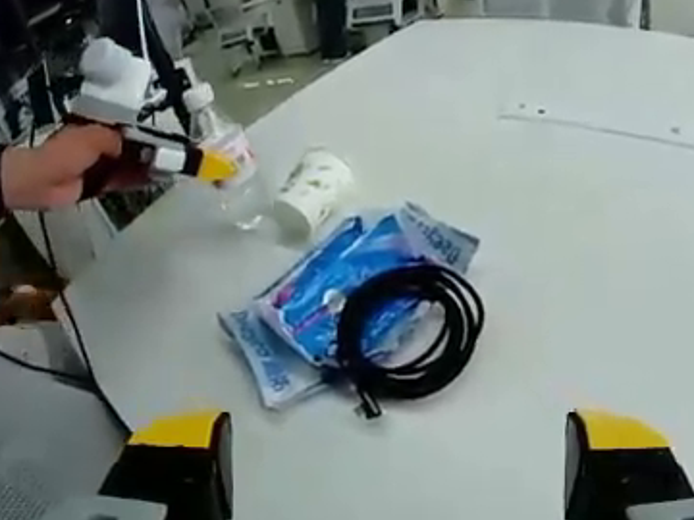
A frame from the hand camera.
Please, the length of the paper cup? Use a full sentence. Lengthwise, the paper cup comes in at around 9.7 centimetres.
Tell me how wide the paper cup is. Use a full sentence. The paper cup has a width of 5.9 centimetres.
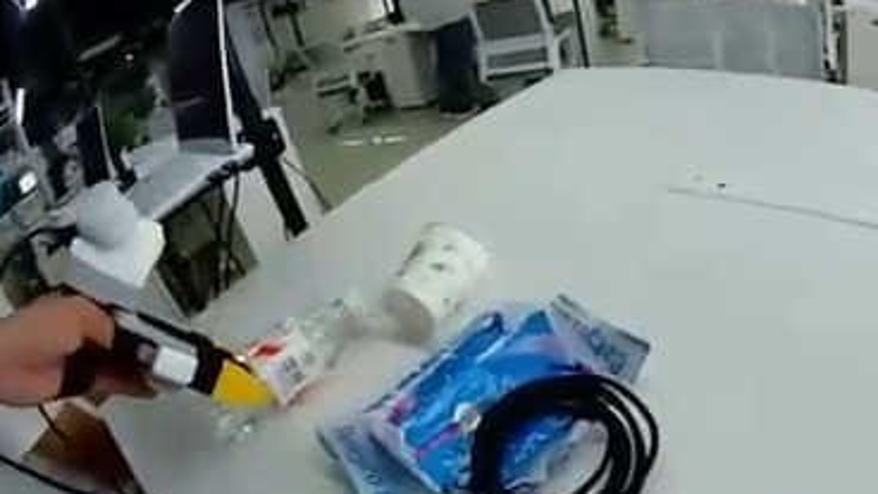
Please, the length of the white paper cup? Use a full sentence. Lengthwise, the white paper cup comes in at around 10.0 centimetres.
Tell me how wide the white paper cup is. Use a full sentence. The white paper cup has a width of 5.8 centimetres.
